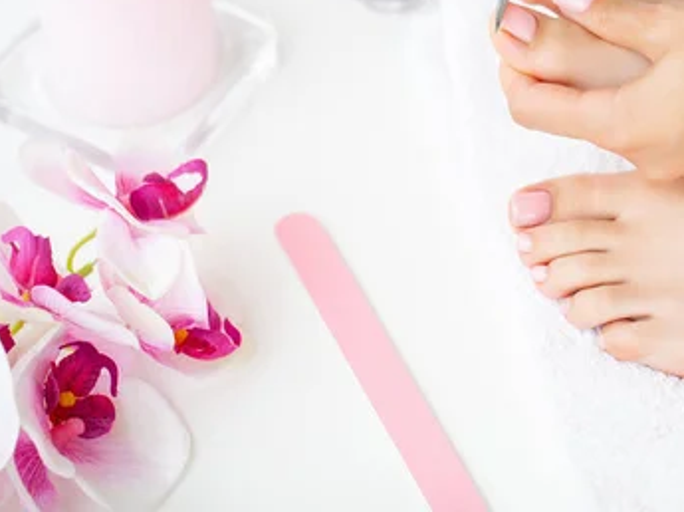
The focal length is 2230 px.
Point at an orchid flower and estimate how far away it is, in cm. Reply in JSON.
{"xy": [127, 211], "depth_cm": 78.8}
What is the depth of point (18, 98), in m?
0.867
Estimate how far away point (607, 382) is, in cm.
79.8
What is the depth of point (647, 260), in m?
0.837
